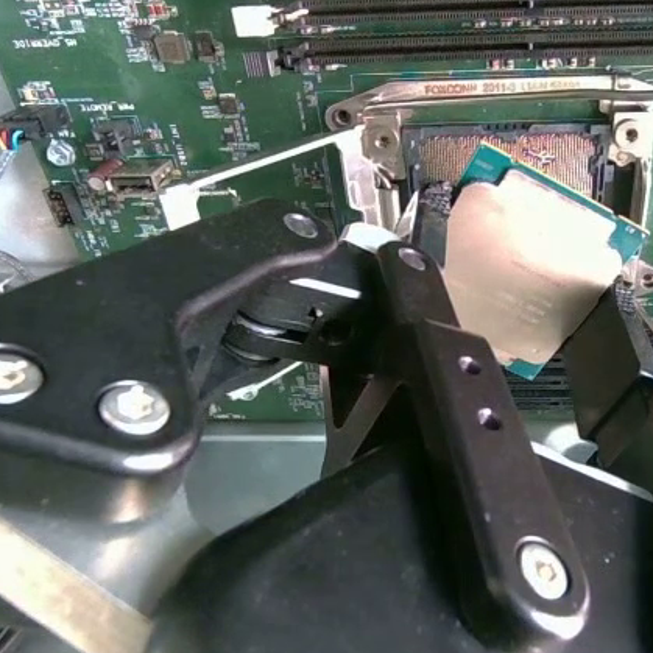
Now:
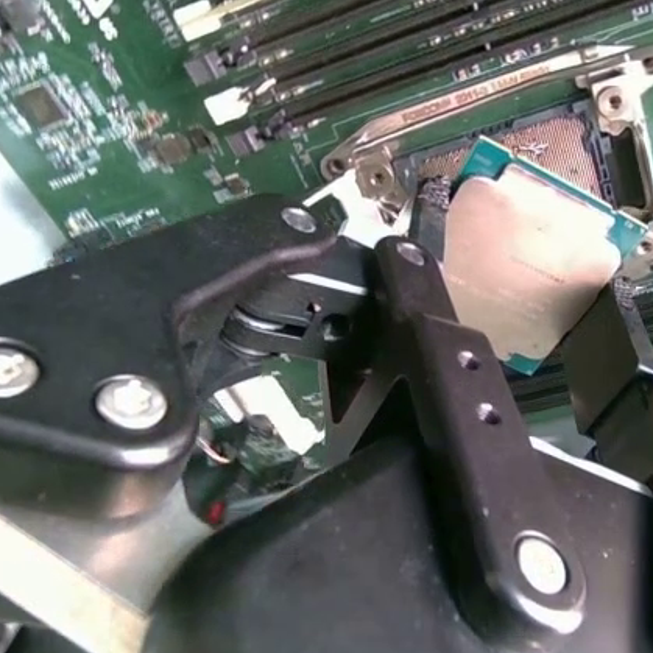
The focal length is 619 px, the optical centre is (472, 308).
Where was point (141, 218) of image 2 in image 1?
[110, 110]
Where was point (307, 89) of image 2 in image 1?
[337, 31]
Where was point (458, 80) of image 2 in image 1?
[491, 69]
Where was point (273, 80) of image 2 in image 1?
[306, 10]
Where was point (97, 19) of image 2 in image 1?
out of view
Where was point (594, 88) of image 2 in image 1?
[616, 116]
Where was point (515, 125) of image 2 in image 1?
[531, 129]
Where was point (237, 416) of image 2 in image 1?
hidden
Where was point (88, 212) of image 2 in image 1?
[50, 86]
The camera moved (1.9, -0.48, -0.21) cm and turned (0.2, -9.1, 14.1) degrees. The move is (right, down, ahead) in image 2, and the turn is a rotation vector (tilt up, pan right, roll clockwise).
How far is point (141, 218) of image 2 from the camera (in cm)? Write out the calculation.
In image 1: (110, 110)
Lens distortion: small
Corrected for the turn = (110, 110) rotated by (-0.2, 9.1, -14.1) degrees = (198, 203)
Disparity in x = 198 - 141 = 57 px
Pixels from centre = 198 - 472 = -274 px
Depth = (focal length × move right - pixels from centre × move ahead) / disparity = (619 × 1.9 - (-274) × (-0.21)) / 57 = (1176.1 - 57.54) / 57 = 1118.56 / 57 = 19.6 cm
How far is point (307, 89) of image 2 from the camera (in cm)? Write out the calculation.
In image 1: (337, 31)
Lens distortion: small
Corrected for the turn = (337, 31) rotated by (-0.2, 9.1, -14.1) degrees = (376, 70)
Disparity in x = 376 - 307 = 69 px
Pixels from centre = 376 - 472 = -96 px
Depth = (focal length × move right - pixels from centre × move ahead) / disparity = (619 × 1.9 - (-96) × (-0.21)) / 69 = (1176.1 - 20.16) / 69 = 1155.94 / 69 = 16.8 cm
